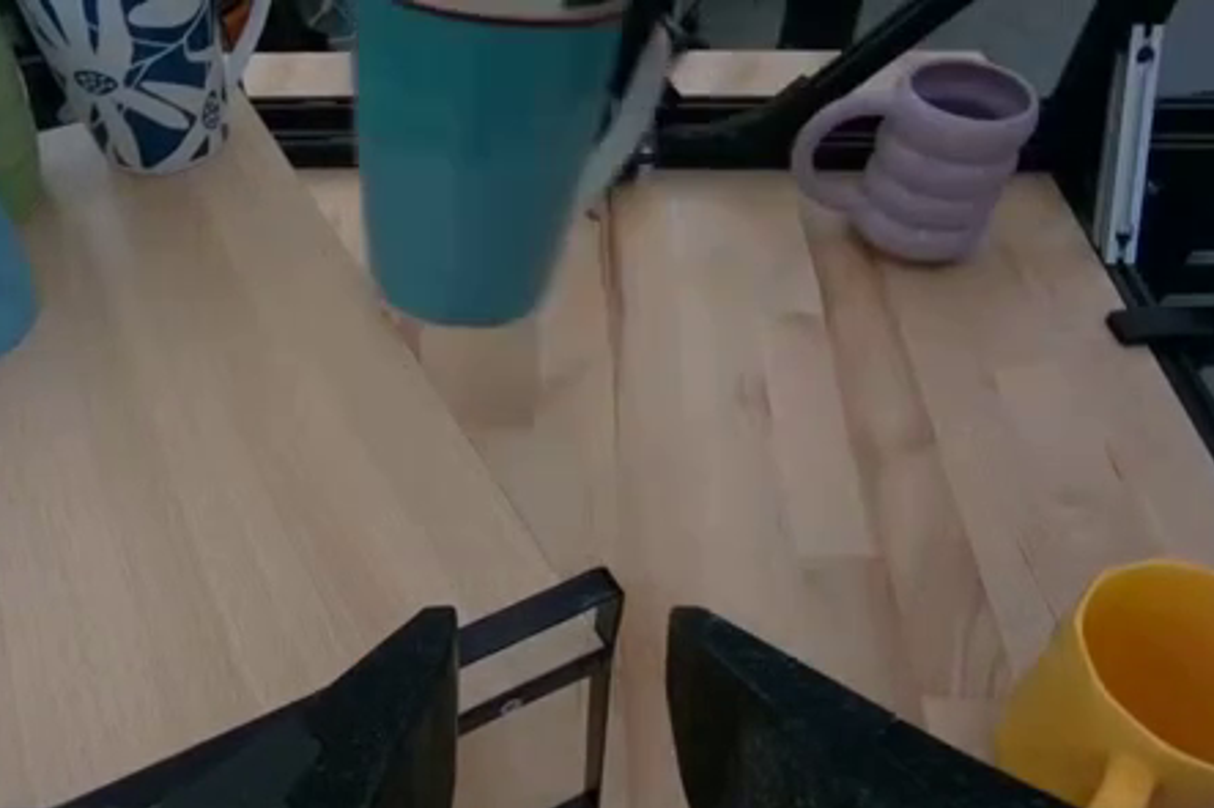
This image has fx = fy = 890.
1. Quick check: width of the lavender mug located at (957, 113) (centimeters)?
Approximately 11.7 cm.
